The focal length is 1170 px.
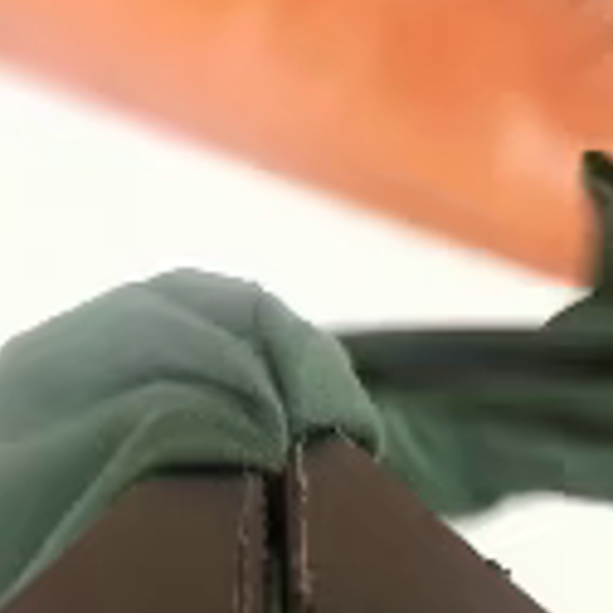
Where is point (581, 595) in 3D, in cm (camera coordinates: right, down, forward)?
(20.5, 21.6, 88.1)

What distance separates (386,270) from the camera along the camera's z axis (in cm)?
90.9

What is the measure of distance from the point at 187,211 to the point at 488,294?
29.6cm

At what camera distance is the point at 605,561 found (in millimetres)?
921

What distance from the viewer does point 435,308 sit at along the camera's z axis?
95.4 centimetres

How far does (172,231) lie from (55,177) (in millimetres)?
91

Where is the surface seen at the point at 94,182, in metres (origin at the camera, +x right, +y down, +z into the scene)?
(-0.134, -0.079, 0.736)

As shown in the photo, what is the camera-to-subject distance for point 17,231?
2.237ft

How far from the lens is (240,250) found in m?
0.810

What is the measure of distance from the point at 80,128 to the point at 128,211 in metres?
0.061

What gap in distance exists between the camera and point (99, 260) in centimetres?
71.9

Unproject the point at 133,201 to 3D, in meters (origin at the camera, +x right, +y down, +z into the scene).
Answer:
(-0.112, -0.068, 0.755)

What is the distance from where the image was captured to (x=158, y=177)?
77.8 centimetres

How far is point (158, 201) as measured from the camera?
2.529ft

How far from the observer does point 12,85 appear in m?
0.708
